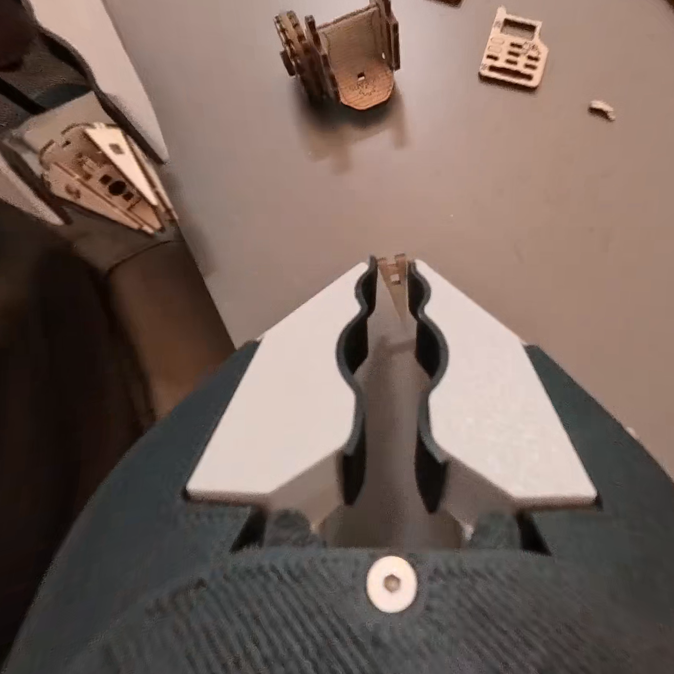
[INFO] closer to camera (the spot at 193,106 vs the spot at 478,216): spot at 478,216
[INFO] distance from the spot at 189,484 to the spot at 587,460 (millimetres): 64
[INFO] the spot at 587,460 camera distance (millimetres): 65
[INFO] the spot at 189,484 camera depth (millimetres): 71
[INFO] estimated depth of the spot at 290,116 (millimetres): 192
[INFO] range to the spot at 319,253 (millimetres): 184
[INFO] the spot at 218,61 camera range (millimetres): 201
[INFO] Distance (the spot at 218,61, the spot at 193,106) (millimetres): 26
